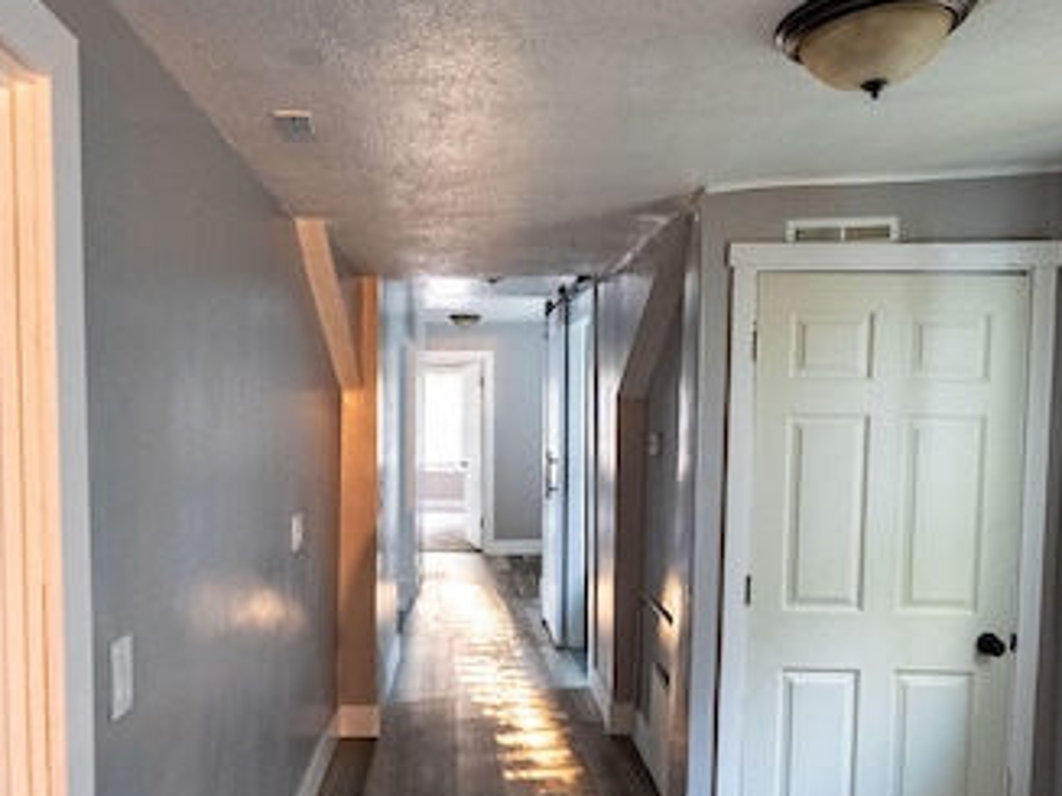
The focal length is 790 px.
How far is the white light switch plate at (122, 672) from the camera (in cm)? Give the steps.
Opposite edges: (122, 635), (122, 718)
Real size ≈ 14.1 cm
Size in the image = 718 - 635 = 83 px
Distance from the camera = focal length · real size / size in the image = 790 · 14.1 / 83 = 134.2 cm
